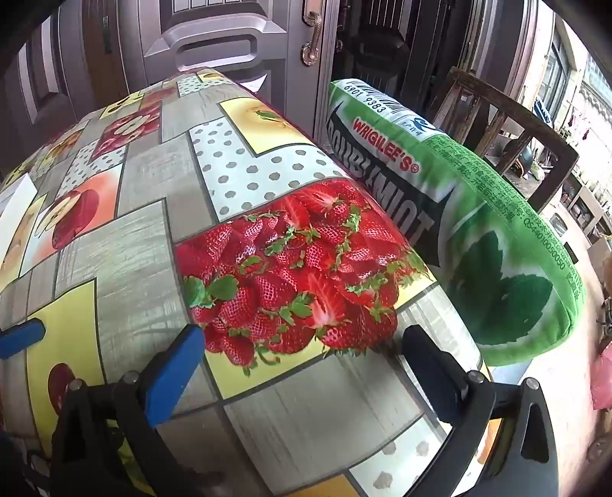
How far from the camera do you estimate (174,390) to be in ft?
0.236

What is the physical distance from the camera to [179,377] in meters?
0.078

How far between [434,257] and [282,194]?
0.245 meters

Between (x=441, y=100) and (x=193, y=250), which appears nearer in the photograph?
(x=193, y=250)

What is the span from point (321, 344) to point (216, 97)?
35.3 centimetres

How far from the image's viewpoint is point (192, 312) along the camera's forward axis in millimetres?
117

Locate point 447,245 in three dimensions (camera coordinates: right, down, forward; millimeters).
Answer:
(191, -17, 271)

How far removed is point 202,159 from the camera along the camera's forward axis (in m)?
0.186

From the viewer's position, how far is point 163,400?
6.2 centimetres

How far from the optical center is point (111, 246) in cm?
13.5

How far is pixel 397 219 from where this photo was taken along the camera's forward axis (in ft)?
1.167

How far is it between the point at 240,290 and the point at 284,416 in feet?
0.230

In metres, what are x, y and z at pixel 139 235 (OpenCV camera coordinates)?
(-0.121, -0.017, 0.143)

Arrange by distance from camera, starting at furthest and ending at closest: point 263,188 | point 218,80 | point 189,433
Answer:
point 218,80, point 263,188, point 189,433

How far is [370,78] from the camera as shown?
1.272m

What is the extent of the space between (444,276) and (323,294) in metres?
0.243

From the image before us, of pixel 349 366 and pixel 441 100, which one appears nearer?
pixel 349 366

